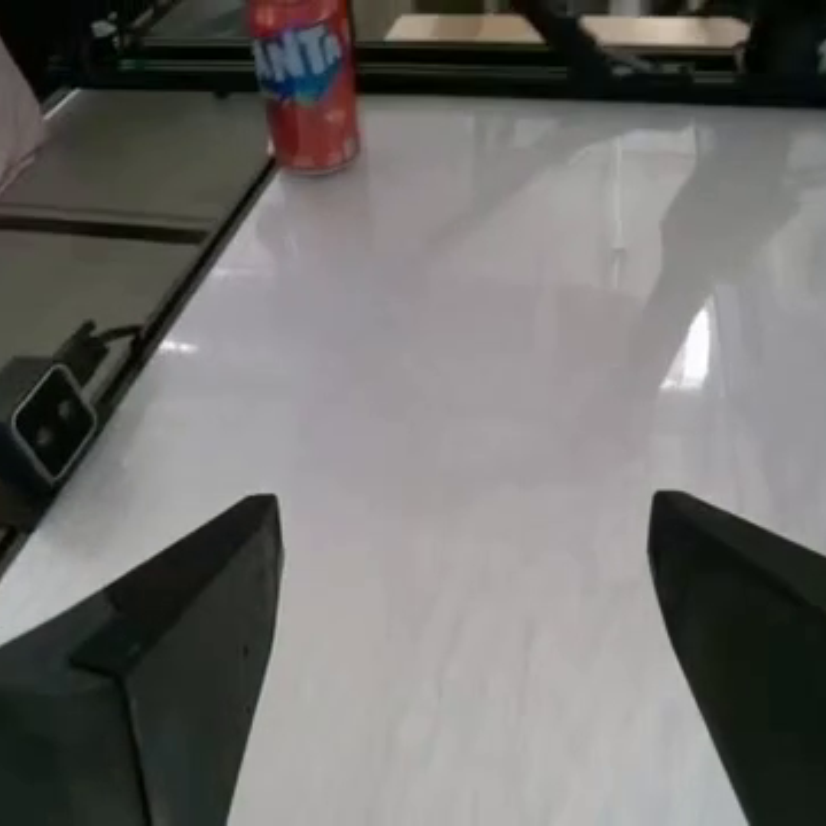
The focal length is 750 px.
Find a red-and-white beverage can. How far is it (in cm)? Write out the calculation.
Position in the image: (287, 35)
Opposite edges: (261, 89), (354, 81)
Size in pixels = √((354 − 261)² + (89 − 81)²) = 93 px
Actual size ≈ 6.2 cm
Distance from the camera = focal length × actual size / size in pixels = 750 × 6.2 / 93 = 50.0 cm
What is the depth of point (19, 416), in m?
0.321
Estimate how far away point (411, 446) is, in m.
0.356
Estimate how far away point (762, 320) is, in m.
0.400
